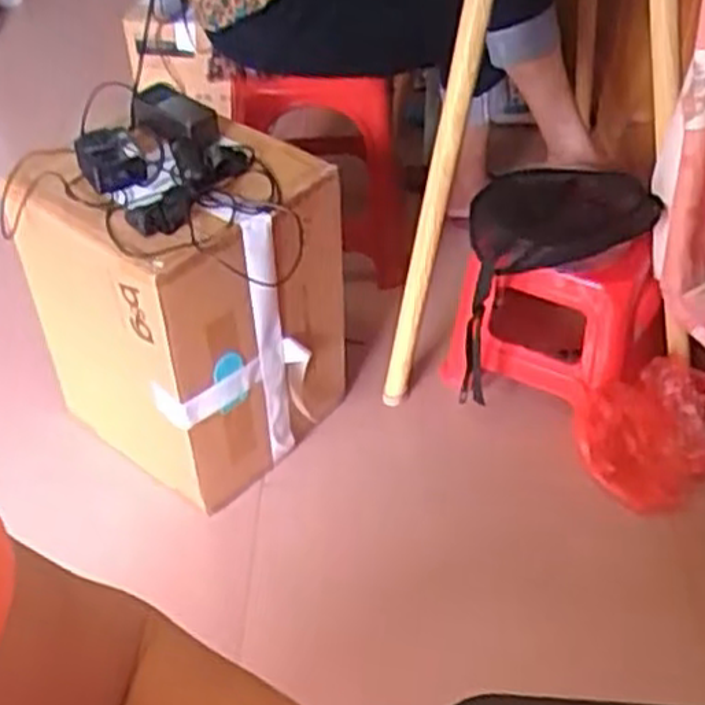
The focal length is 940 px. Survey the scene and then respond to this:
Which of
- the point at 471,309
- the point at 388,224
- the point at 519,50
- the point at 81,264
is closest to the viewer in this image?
the point at 81,264

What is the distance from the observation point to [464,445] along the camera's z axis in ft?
5.065

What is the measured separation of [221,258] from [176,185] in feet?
0.382

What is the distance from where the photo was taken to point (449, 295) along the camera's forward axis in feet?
6.172

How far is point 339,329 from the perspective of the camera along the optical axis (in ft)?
5.017

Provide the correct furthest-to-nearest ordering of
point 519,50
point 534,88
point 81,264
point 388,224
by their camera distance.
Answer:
point 388,224
point 534,88
point 519,50
point 81,264

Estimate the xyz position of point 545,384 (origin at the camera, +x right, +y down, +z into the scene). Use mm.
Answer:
(305, 51, 1502)

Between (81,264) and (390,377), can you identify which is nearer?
(81,264)

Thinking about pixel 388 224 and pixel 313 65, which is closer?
pixel 313 65

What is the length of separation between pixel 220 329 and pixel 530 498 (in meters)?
0.577

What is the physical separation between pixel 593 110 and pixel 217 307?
1.117 meters

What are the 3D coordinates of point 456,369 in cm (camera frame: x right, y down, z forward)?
(17.1, 2.8, 155.8)

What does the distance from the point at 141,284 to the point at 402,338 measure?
508 mm

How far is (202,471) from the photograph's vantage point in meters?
1.337

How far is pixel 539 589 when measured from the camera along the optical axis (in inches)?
57.48

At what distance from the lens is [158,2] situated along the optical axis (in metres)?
2.137

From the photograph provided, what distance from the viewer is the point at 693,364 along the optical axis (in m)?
1.484

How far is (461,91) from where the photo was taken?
1.378 meters

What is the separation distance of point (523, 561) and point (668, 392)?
0.344 m

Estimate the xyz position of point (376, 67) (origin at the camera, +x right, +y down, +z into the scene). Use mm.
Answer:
(41, -481, 1574)

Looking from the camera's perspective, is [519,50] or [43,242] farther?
[519,50]

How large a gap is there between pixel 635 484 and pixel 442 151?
0.574 meters

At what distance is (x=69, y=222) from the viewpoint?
119.2 centimetres
